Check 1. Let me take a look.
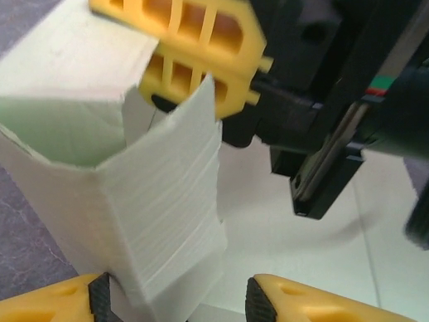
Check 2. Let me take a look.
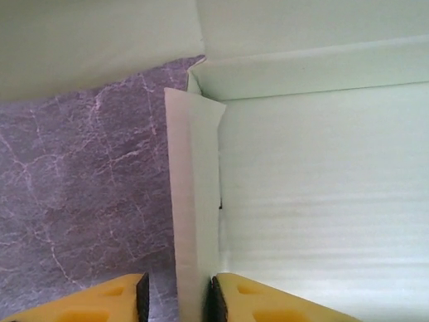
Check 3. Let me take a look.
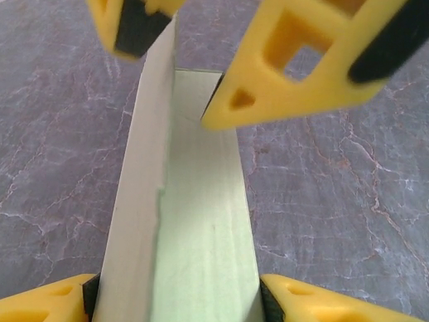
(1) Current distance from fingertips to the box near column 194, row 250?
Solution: 17 millimeters.
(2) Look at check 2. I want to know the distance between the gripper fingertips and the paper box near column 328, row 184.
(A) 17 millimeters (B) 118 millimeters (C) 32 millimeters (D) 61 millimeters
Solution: (D) 61 millimeters
